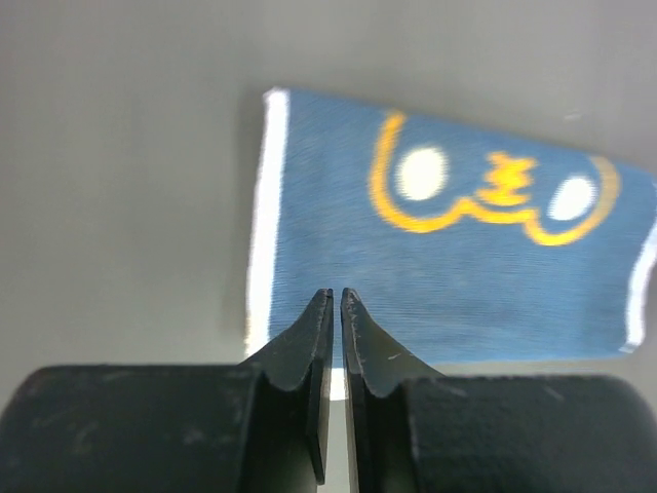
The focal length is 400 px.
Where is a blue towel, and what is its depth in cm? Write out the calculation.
Position in the image: (489, 245)
Opposite edges: (443, 362), (465, 125)
Apparent size = sqrt((465 - 443)**2 + (362 - 125)**2) = 238 px
Physical size ~ 12.6 cm
Distance = focal length * physical size / apparent size = 400 * 12.6 / 238 = 21.2 cm
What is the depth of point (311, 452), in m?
0.08
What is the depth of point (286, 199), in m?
0.18
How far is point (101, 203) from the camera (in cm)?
17.3
